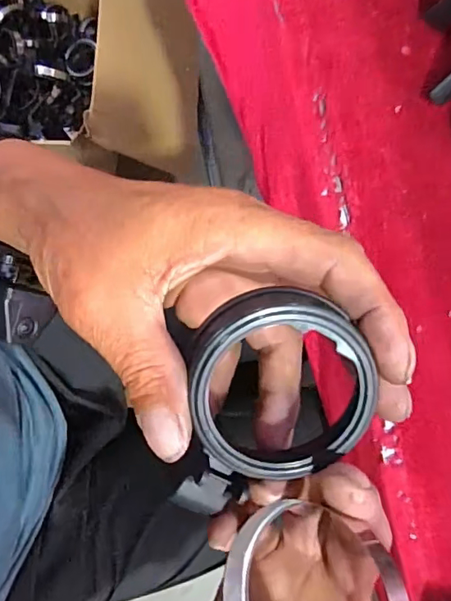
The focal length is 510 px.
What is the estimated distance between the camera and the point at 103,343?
0.18 meters

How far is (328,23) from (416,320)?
0.838 feet

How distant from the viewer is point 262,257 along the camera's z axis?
18.6 cm

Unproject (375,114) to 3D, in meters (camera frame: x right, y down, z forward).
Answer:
(0.121, -0.154, 0.425)

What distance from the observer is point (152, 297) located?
0.19 m

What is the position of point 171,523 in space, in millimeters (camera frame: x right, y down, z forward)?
(-48, 189, 441)

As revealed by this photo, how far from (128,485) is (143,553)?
2.16 inches

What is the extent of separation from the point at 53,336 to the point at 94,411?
78 millimetres

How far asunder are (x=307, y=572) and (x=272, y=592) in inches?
0.94

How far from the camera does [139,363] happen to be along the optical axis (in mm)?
181

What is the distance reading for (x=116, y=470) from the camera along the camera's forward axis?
0.45 m

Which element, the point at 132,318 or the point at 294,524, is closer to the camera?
the point at 132,318

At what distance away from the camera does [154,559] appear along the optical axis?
43.8 centimetres

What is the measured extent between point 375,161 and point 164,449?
0.33 m

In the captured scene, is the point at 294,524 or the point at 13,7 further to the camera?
the point at 13,7

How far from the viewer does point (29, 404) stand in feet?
1.37

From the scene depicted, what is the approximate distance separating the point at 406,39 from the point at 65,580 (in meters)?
0.54

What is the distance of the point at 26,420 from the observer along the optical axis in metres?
0.41

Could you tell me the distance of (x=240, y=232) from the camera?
18.4cm

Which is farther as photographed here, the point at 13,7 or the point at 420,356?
the point at 13,7

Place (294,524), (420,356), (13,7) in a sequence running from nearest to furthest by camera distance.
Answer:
(294,524) < (420,356) < (13,7)

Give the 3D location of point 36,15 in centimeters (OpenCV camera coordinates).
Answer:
(-40.3, -60.4, 103.6)

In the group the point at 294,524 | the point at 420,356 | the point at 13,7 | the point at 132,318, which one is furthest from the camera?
the point at 13,7
